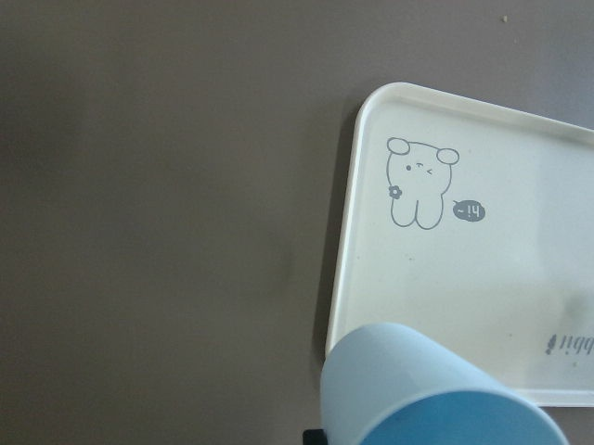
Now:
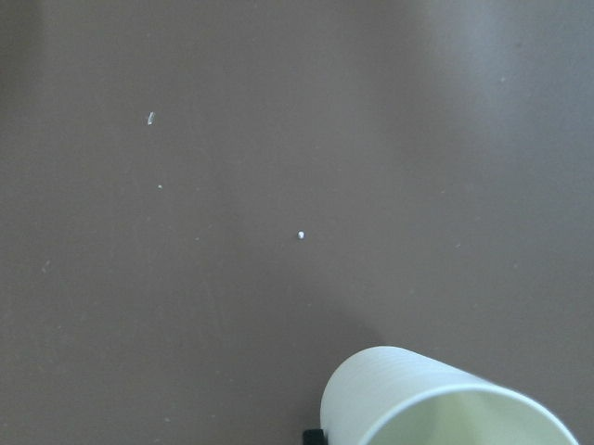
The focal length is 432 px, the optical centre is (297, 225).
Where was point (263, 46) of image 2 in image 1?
out of view
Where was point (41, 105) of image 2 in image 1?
out of view
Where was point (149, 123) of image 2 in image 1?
out of view
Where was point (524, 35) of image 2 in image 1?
out of view
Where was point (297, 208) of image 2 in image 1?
out of view
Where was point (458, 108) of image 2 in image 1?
out of view
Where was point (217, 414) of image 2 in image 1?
out of view
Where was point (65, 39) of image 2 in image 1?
out of view
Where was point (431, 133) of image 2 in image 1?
out of view
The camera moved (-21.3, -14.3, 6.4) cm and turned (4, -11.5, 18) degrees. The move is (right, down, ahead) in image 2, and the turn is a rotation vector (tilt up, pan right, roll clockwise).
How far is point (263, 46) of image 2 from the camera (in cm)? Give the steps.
Same point in image 1: out of view, so can't triangulate
Depth by eye ≈ 23.9 cm
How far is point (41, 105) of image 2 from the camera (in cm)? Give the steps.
Same point in image 1: out of view, so can't triangulate
Depth by eye ≈ 22.8 cm
